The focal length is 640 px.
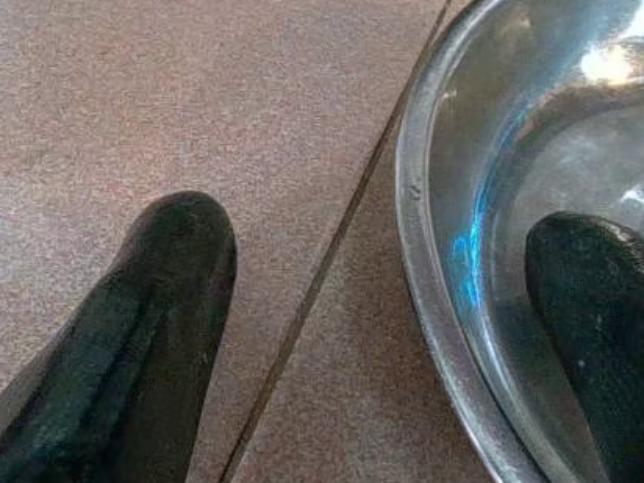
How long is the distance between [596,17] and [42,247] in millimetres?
133

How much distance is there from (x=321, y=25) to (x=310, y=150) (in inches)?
2.27

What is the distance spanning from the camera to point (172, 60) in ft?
0.548

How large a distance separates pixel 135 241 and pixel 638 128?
125 mm

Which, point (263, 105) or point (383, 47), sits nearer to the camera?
point (263, 105)

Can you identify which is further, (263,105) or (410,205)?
(263,105)

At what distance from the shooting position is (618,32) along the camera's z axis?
5.81 inches

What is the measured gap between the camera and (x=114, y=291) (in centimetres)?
7.4

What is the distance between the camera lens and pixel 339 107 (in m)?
0.164

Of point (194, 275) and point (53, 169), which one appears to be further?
point (53, 169)

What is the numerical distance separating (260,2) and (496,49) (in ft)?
0.299

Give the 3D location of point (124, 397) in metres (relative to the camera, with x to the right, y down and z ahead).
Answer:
(-0.019, 0.015, 0.061)

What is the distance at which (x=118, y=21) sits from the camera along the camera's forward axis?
17.5cm

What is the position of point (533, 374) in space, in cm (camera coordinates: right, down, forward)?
(3.7, 2.3, 10.9)

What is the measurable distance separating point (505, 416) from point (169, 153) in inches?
3.95

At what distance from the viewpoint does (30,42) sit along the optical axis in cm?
16.4

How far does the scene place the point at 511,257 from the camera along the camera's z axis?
0.409 feet

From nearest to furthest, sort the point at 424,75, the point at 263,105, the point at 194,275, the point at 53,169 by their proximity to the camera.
the point at 194,275, the point at 424,75, the point at 53,169, the point at 263,105

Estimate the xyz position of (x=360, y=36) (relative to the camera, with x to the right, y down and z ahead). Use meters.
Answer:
(0.012, -0.063, 0.188)

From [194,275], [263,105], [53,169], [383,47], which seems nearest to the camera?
[194,275]

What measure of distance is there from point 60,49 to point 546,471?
0.502ft

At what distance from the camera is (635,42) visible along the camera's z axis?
0.491ft

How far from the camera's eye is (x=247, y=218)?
5.30 inches
